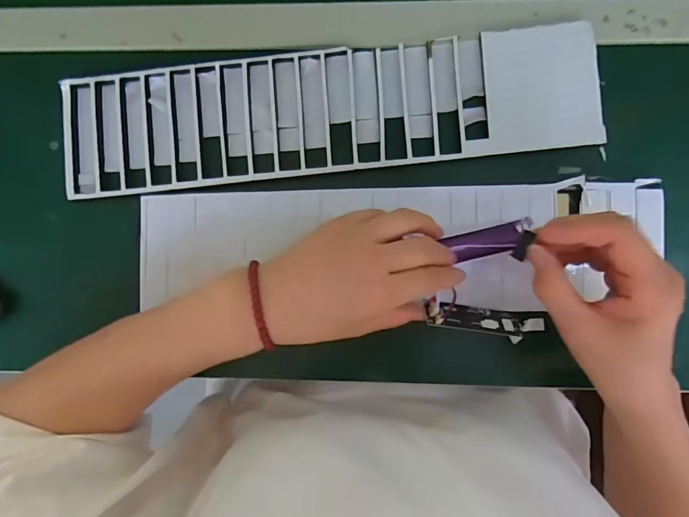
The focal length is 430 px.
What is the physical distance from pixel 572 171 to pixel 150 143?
37.0 cm

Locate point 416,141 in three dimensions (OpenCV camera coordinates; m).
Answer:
(0.063, -0.103, 0.373)

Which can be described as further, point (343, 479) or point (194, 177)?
point (194, 177)

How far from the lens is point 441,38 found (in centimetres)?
37.5

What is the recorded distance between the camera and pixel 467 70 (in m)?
0.375

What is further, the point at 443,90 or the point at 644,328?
the point at 443,90

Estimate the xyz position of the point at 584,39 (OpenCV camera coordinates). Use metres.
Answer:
(0.204, -0.185, 0.361)

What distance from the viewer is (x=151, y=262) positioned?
14.93 inches

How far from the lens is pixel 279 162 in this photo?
14.88 inches

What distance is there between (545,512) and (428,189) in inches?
9.66

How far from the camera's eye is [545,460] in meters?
0.287

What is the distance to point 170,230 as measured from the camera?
1.246ft

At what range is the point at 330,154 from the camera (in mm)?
376

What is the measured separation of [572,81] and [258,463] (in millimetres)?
387

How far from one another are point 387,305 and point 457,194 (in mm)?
148

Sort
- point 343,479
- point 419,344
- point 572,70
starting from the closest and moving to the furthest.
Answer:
point 343,479, point 572,70, point 419,344

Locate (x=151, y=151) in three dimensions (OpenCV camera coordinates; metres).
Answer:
(-0.174, -0.097, 0.385)

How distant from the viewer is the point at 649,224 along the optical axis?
35.8cm

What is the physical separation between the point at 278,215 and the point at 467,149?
6.86 inches

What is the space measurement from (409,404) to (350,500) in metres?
0.107

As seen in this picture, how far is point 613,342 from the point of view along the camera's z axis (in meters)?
0.263

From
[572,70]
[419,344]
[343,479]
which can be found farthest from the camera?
[419,344]
